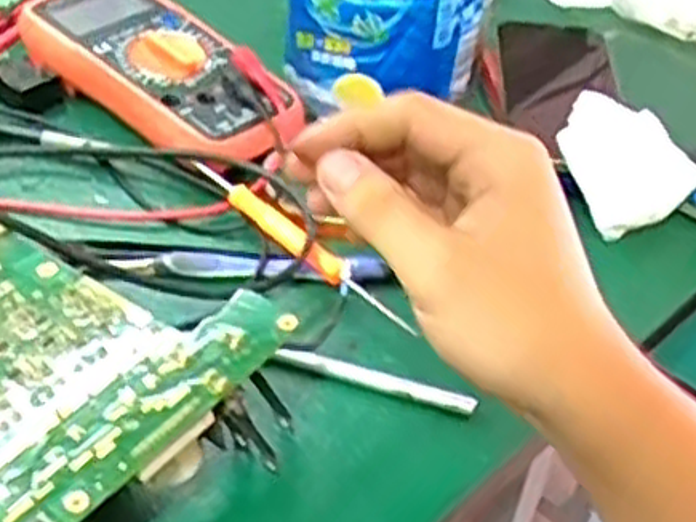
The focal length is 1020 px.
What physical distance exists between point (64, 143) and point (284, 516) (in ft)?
0.874

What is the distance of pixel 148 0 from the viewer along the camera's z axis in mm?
620

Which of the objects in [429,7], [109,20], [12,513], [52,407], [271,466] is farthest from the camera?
[109,20]

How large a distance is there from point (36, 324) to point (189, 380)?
0.225 feet

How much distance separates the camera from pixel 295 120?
0.556 meters

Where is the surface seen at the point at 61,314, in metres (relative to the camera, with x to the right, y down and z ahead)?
(-0.107, 0.020, 0.378)

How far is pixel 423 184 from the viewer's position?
392mm

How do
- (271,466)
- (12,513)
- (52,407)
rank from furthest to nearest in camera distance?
(271,466), (52,407), (12,513)

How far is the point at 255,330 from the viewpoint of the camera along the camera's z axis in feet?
1.195

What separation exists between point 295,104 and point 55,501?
0.983 ft

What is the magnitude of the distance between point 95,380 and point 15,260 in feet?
0.272

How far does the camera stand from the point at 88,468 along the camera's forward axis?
0.321m

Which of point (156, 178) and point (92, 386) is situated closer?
point (92, 386)

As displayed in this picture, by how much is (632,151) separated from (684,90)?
0.142 m

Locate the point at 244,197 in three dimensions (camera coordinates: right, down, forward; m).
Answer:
(-0.052, -0.032, 0.512)

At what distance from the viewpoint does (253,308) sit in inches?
14.73

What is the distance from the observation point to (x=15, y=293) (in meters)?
0.388

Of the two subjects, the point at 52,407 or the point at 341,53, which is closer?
the point at 52,407

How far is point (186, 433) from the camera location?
1.101 ft

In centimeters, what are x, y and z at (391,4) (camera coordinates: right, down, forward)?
(2.2, -13.4, 53.8)

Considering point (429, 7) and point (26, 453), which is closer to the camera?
point (26, 453)

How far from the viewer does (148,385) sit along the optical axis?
346 mm
